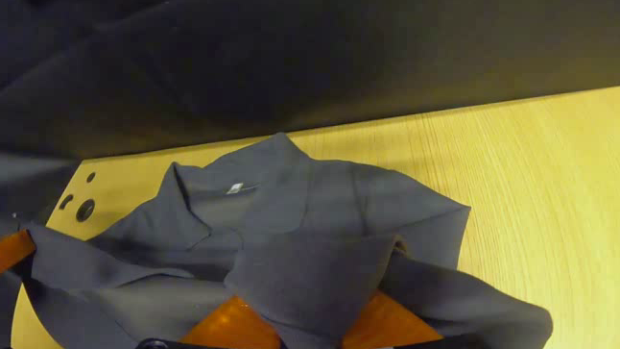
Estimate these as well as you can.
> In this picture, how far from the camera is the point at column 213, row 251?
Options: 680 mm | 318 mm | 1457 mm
318 mm
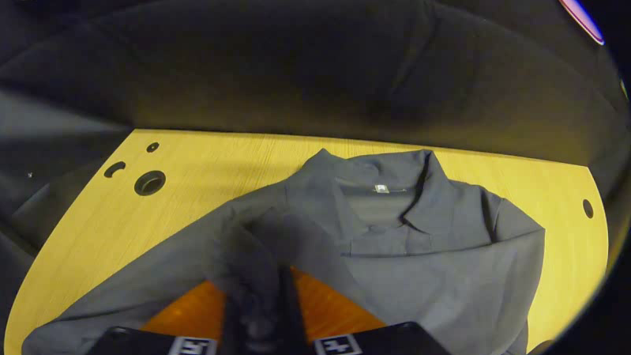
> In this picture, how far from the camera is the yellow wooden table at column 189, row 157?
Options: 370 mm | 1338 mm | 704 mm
370 mm
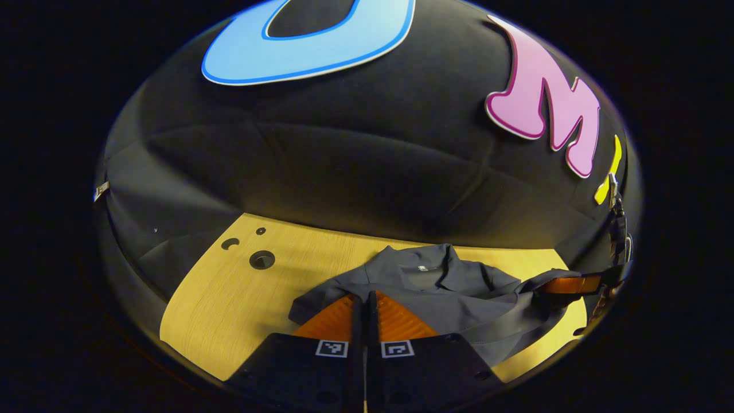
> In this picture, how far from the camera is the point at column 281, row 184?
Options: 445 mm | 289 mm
289 mm
